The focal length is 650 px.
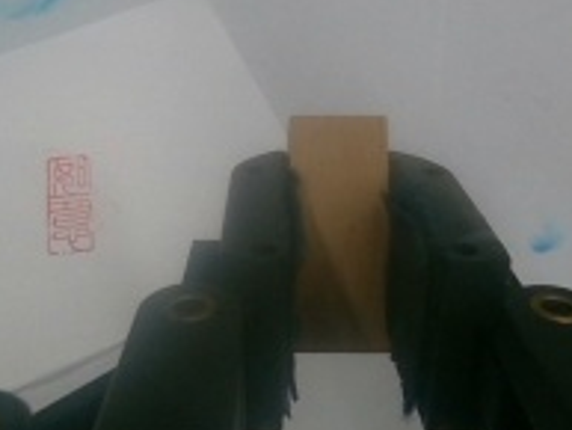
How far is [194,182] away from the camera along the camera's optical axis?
200 millimetres

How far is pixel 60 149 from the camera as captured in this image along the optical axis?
199 millimetres

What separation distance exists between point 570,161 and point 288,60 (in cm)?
10.2

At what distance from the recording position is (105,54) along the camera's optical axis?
0.21 meters

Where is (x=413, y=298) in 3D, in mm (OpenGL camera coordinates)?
(17, -11, -86)

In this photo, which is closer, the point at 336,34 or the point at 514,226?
the point at 514,226

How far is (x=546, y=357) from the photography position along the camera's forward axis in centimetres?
6.7

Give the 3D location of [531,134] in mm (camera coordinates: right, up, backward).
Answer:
(85, 28, -221)

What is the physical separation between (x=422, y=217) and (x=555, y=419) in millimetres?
34

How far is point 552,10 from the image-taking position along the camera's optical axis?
0.24m

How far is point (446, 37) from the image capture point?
232mm

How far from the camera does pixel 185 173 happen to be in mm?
201

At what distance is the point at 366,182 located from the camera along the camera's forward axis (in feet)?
0.34

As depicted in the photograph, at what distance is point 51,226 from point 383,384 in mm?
107

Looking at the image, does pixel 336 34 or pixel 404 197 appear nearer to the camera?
pixel 404 197

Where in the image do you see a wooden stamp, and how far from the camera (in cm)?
[339, 229], 10.2 cm

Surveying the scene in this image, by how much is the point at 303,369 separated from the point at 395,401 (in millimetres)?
27

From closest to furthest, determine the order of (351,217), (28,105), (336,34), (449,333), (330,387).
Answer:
(449,333), (351,217), (330,387), (28,105), (336,34)
